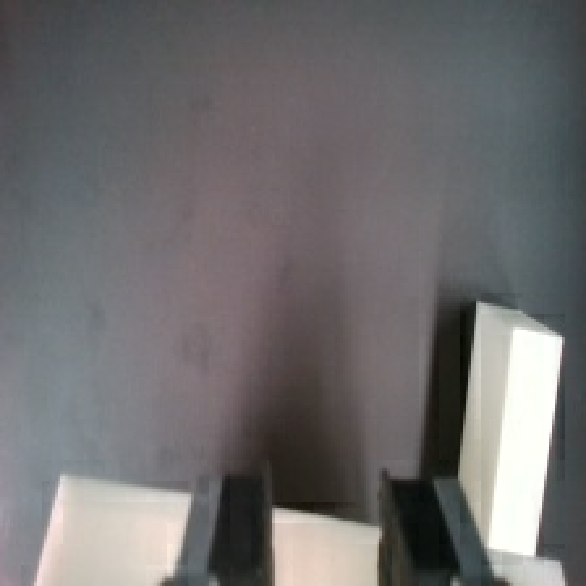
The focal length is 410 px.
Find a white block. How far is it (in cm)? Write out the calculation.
Location: (516, 362)
Endpoints: (465, 424), (550, 434)
Apparent span = sqrt((550 - 465)**2 + (434 - 424)**2) = 86 px
True span ~ 3.4 cm
Distance = focal length * true span / apparent span = 410 * 3.4 / 86 = 16.2 cm
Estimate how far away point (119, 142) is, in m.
0.173
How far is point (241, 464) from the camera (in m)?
0.188
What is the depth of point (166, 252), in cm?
17.8
